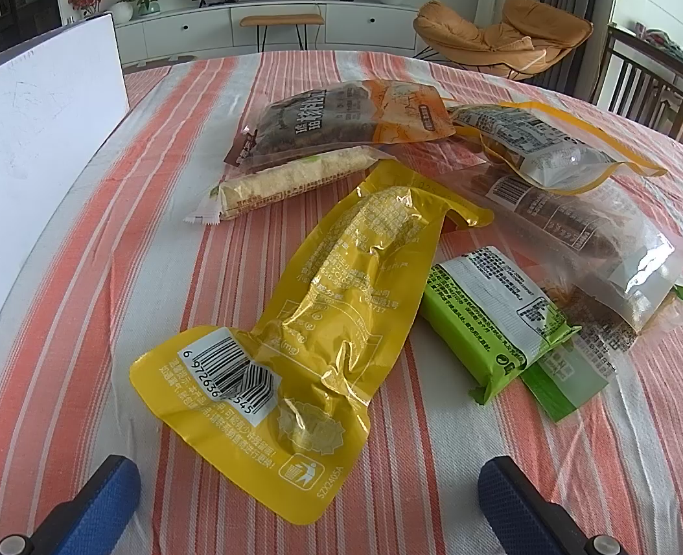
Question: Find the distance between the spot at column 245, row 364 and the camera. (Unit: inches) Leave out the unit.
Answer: 4.3

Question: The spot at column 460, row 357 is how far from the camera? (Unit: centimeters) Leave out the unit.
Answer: 13.0

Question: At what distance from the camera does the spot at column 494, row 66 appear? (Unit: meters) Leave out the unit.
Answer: 1.483

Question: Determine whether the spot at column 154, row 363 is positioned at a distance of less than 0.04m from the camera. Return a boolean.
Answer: False

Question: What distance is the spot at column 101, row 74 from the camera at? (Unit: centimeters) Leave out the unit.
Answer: 23.9

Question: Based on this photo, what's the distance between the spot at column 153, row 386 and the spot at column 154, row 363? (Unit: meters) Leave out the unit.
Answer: 0.007

